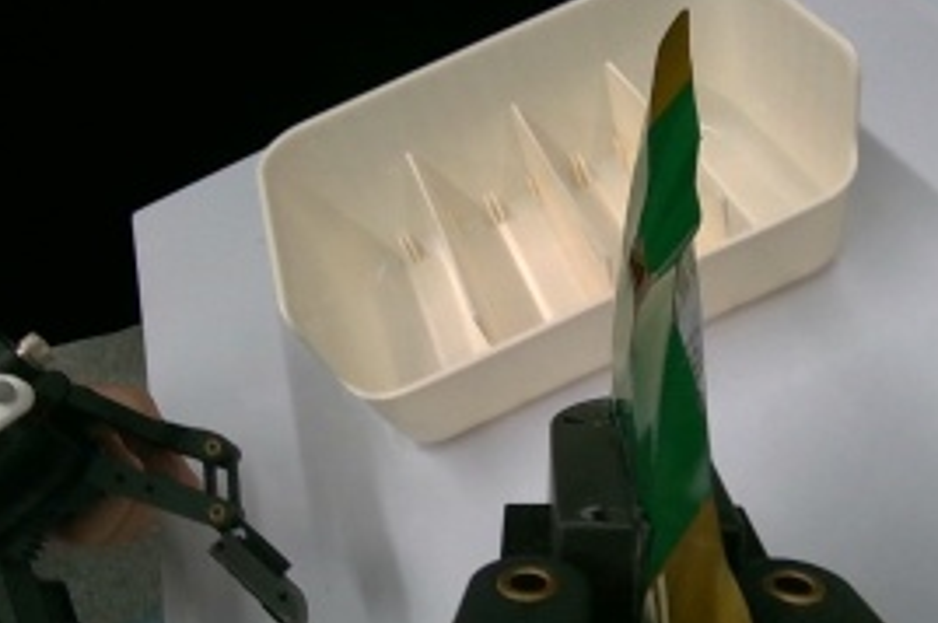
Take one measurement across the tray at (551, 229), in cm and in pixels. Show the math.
Real size ≈ 23.3 cm
Edges: (285, 321), (859, 62)
Size in pixels = √((859 − 285)² + (321 − 62)²) = 630 px
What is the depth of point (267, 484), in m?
0.357
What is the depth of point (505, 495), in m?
0.318
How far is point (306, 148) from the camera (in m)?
0.353
